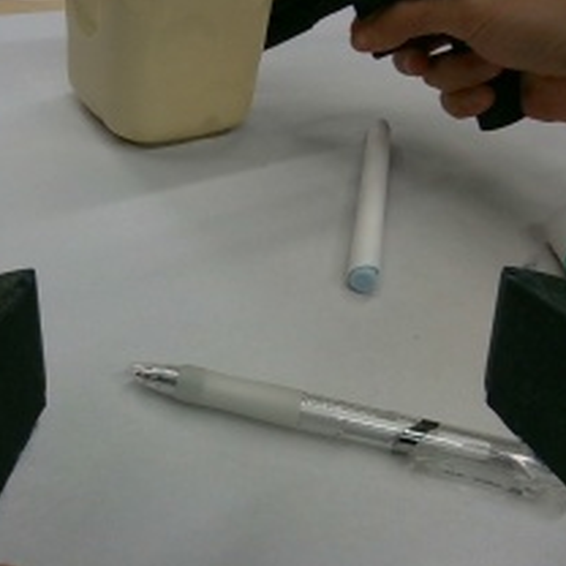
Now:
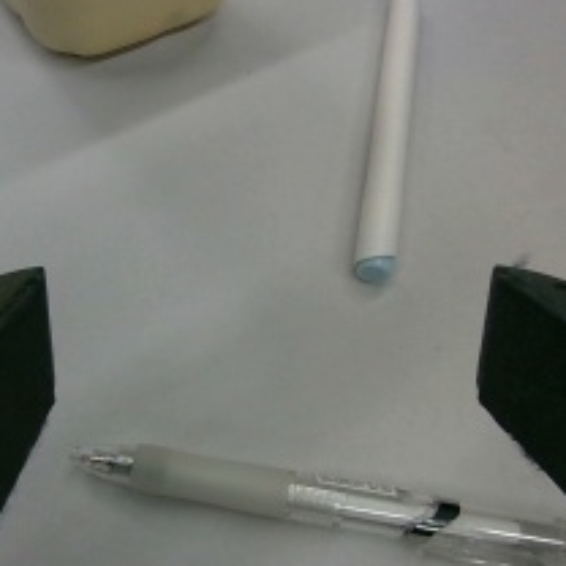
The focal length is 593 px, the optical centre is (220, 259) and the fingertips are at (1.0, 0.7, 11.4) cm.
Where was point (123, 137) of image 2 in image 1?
[167, 193]
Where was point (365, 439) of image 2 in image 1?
[360, 388]
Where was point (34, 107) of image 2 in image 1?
[103, 171]
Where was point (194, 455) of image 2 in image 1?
[226, 375]
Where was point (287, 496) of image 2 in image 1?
[299, 408]
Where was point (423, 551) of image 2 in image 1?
[413, 465]
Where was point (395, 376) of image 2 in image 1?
[383, 351]
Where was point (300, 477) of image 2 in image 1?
[310, 395]
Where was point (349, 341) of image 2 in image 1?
[345, 326]
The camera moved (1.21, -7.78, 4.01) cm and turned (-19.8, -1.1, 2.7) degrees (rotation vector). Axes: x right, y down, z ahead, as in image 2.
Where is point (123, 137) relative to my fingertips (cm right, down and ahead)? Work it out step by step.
Same point in image 1: (167, 193)
Lens distortion: small
With the camera's turn undone = (167, 193) rotated by (19.8, 1.1, -2.7) degrees = (165, -29)
Parallax in y = -29 − 137 = -166 px
Pixels from centre = -29 − 259 = -288 px
Depth = (focal length × move down − pixels from centre × move ahead) ÷ parallax = (593 × (-7.78) − (-288) × 4.01) ÷ (-166) = (-4613.54 − (-1154.88)) ÷ (-166) = -3458.66 ÷ (-166) = 20.8 cm
Right of the camera = (x − centre x) × depth ÷ focal length = (123 − 220) × 20.8 ÷ 593 = -3.4 cm
Down from the camera = (y − centre y) × depth ÷ focal length = (137 − 259) × 20.8 ÷ 593 = -4.3 cm
Offset = (right, down, depth) − fingertips = (-3.4, -4.3, 20.8) − (1.0, 0.7, 11.4) = (-4.4, -5.0, 9.4) cm
Would the fingertips close on that exact spot? no
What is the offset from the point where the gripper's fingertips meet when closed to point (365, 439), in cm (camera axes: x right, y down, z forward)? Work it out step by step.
Same point in image 1: (360, 388)
Lens distortion: small
With the camera's turn undone = (360, 388) rotated by (19.8, 1.1, -2.7) degrees = (371, 174)
Parallax in y = 174 − 439 = -265 px
Pixels from centre = 174 − 259 = -85 px
Depth = (focal length × move down − pixels from centre × move ahead) ÷ parallax = (593 × (-7.78) − (-85) × 4.01) ÷ (-265) = (-4613.54 − (-340.85)) ÷ (-265) = -4272.69 ÷ (-265) = 16.1 cm
Right of the camera = (x − centre x) × depth ÷ focal length = (365 − 220) × 16.1 ÷ 593 = 3.9 cm
Down from the camera = (y − centre y) × depth ÷ focal length = (439 − 259) × 16.1 ÷ 593 = 4.9 cm
Offset = (right, down, depth) − fingertips = (3.9, 4.9, 16.1) − (1.0, 0.7, 11.4) = (2.9, 4.2, 4.7) cm
Would the fingertips close on that exact spot? no
